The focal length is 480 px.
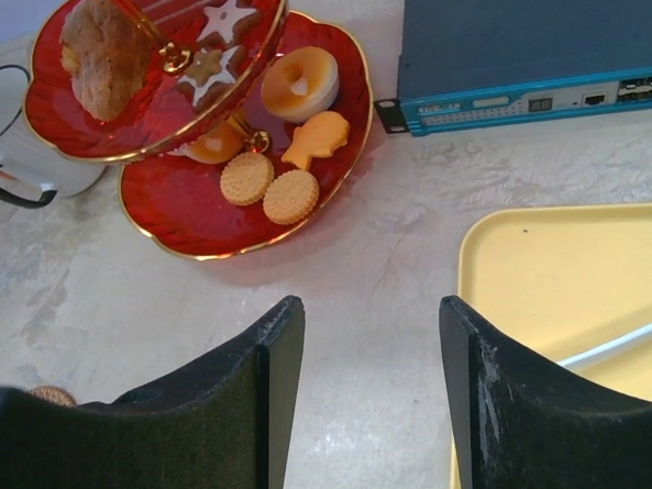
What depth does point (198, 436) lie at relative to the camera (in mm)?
68

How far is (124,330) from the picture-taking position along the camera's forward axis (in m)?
0.420

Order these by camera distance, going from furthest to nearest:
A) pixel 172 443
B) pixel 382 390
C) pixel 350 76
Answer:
pixel 350 76
pixel 382 390
pixel 172 443

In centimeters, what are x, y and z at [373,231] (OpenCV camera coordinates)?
(3.7, -1.0, 36.2)

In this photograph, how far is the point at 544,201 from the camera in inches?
12.50

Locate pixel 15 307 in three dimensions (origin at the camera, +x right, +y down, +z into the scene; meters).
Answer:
(-0.293, 0.060, 0.482)

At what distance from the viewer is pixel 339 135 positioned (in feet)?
1.259

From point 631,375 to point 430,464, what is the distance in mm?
131

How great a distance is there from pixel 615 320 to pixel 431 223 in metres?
0.137

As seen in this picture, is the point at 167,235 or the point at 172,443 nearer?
the point at 172,443

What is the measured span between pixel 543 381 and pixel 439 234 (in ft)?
0.888

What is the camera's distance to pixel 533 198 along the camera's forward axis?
1.055 feet

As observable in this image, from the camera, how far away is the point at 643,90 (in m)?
0.295

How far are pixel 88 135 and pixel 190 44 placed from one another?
0.291ft

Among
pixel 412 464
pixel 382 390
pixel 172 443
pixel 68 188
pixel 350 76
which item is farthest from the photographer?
pixel 68 188

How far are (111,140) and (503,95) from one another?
0.257m

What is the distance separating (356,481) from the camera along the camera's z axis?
11.81 inches

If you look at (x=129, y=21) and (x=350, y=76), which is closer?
(x=129, y=21)

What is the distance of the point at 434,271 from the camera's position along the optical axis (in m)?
0.331

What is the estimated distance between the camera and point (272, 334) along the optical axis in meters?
0.111

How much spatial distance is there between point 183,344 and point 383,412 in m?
0.174

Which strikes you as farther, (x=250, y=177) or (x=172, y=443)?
(x=250, y=177)

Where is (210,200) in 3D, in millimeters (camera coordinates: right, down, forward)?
(-99, -38, 431)
